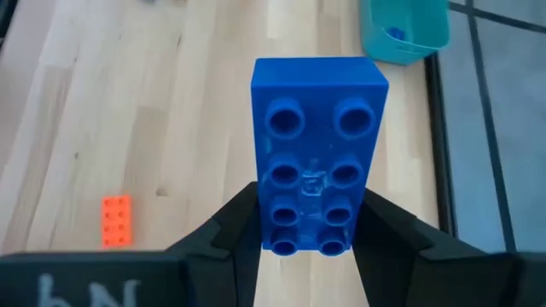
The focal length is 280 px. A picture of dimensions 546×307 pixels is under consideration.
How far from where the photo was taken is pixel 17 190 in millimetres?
350

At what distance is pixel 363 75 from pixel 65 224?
42.1cm

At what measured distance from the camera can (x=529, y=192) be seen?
62.82 inches

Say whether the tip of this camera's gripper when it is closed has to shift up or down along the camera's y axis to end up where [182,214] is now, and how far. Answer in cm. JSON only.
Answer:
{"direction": "down", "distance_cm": 6.8}

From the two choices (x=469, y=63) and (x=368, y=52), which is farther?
(x=469, y=63)

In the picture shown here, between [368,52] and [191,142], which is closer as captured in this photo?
[191,142]

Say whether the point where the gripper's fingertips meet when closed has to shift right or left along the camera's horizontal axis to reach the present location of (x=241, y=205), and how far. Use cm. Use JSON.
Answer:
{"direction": "left", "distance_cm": 1.9}

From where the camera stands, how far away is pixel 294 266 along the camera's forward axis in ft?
1.36

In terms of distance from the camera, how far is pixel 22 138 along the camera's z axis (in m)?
0.36

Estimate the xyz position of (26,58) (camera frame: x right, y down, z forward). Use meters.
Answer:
(-0.347, -0.136, 0.389)

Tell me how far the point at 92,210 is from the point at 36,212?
6.4 cm

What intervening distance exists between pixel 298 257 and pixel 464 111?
1.68 meters

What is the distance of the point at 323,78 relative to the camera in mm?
67

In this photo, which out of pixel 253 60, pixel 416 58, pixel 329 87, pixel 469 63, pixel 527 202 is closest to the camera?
pixel 329 87

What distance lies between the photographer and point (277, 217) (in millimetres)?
86

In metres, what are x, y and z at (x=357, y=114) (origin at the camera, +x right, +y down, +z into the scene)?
(0.022, -0.010, 0.069)

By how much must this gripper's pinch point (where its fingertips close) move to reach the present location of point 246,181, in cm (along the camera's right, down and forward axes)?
(-4.6, 2.3, 31.9)

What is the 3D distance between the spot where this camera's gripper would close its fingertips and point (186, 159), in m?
0.33

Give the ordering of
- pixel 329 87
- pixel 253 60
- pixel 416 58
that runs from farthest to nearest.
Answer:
pixel 416 58
pixel 253 60
pixel 329 87

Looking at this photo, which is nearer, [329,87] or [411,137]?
[329,87]

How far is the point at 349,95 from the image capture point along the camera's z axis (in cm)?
6.6

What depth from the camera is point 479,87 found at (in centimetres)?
169.5

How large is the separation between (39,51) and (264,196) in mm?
484

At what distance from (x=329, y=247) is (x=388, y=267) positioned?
0.094 ft

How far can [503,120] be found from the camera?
5.502 ft

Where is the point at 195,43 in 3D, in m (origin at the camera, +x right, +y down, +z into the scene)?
(-0.124, -0.185, 0.460)

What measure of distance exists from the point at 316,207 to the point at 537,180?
220.7 centimetres
